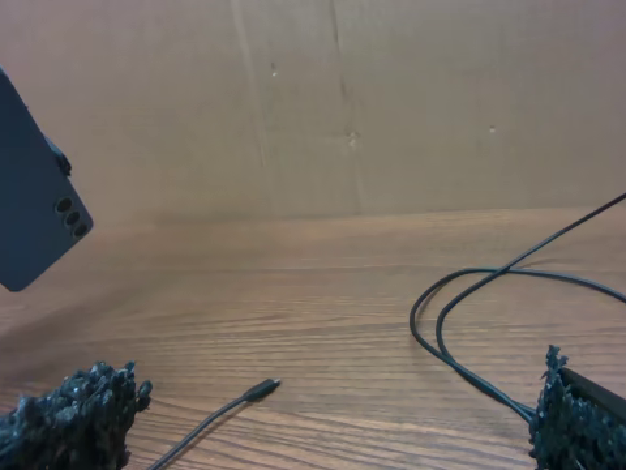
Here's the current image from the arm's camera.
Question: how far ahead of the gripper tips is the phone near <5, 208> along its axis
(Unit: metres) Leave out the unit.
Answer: 0.173

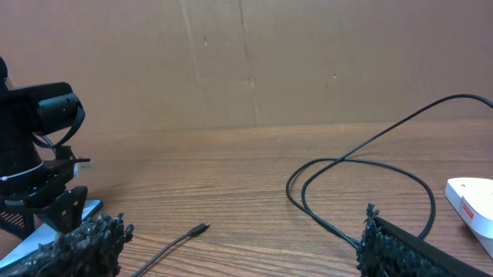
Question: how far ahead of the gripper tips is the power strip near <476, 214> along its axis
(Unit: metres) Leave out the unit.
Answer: 0.127

